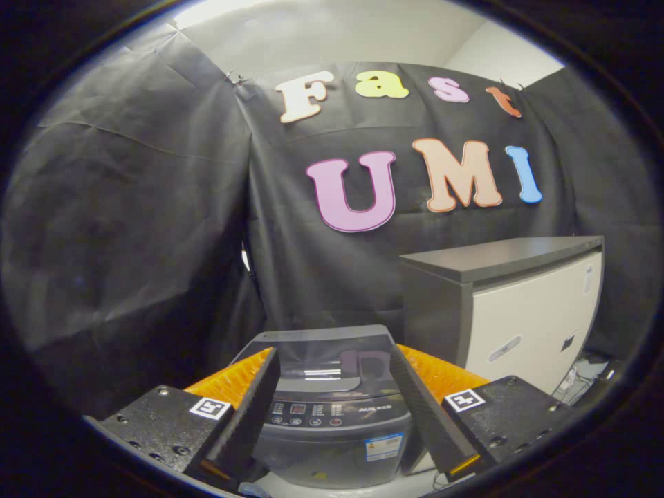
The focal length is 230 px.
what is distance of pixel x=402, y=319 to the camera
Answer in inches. 28.1 in.
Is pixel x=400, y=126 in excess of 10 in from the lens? Yes.
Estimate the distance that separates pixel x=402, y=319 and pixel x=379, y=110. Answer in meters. 0.879 m.
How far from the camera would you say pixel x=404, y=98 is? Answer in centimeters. 67.8 cm.
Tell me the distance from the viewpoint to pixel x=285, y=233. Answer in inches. 29.4 in.
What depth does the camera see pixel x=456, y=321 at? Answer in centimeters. 21.6 cm.
